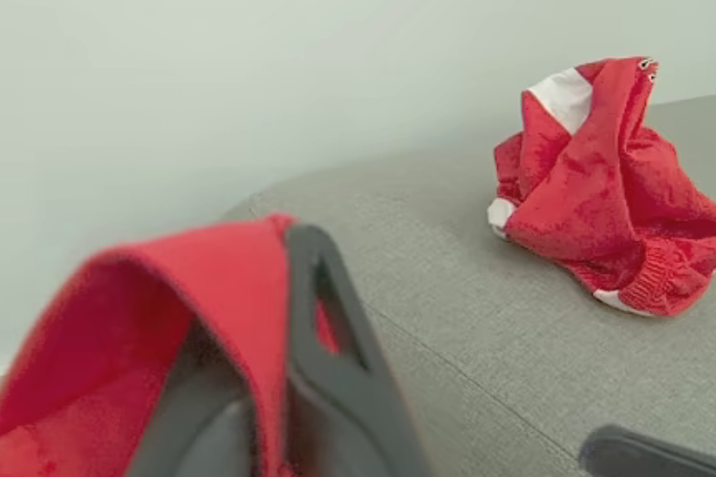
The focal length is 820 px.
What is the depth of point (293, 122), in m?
0.81
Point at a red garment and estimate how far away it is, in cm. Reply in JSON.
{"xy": [600, 205], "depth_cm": 49.2}
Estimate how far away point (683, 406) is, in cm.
43.1
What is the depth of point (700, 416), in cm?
42.6
